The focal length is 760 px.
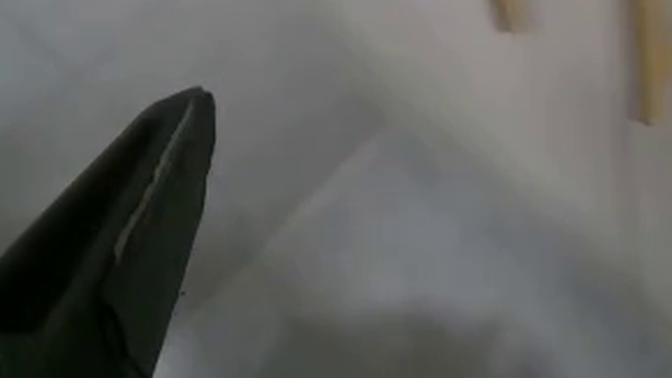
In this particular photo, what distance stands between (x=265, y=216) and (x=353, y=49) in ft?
0.820

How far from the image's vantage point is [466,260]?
923 millimetres

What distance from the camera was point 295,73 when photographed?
87.9 centimetres

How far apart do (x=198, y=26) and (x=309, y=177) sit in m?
0.295

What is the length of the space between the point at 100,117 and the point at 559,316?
21.02 inches

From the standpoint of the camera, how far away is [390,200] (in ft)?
3.250

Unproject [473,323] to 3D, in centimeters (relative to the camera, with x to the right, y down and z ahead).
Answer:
(16.3, 15.7, 88.9)

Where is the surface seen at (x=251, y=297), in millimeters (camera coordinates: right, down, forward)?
(-105, 140, 1030)

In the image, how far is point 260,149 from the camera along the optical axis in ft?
3.042

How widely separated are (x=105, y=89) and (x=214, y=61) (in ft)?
0.368

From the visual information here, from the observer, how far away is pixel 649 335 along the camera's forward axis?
0.819 meters

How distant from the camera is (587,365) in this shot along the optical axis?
2.703 feet

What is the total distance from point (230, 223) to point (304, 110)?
173mm

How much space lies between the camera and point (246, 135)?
901mm

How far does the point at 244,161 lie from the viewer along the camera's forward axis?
3.031 feet

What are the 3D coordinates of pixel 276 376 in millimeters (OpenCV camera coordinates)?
(-68, 230, 976)

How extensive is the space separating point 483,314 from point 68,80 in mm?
510

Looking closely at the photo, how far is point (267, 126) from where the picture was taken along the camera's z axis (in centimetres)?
90.9
